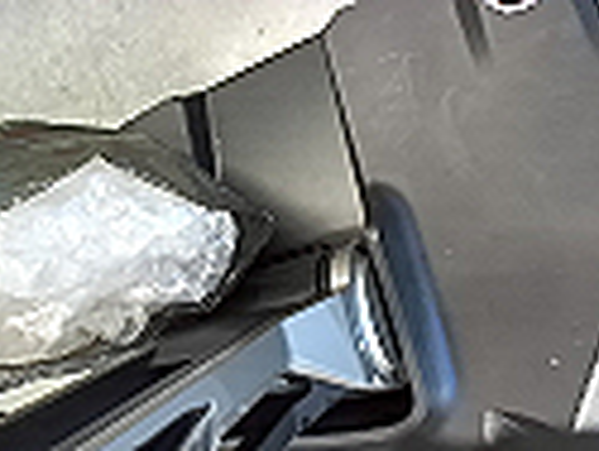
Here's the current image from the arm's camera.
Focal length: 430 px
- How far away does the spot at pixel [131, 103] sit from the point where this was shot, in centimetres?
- 87.2 cm
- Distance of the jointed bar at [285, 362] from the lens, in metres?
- 0.258 m
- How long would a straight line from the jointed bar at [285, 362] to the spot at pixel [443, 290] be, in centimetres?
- 18.0 cm
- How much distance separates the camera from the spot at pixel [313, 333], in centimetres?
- 28.6 cm
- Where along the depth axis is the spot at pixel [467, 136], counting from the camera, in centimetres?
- 38.1 cm
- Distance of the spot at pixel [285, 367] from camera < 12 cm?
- no
